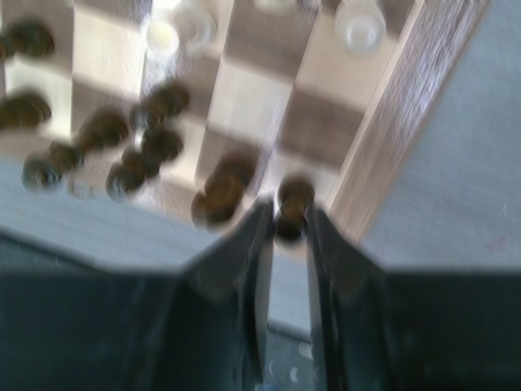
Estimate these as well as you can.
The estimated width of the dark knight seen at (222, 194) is 15 mm.
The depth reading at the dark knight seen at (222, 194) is 140 mm.
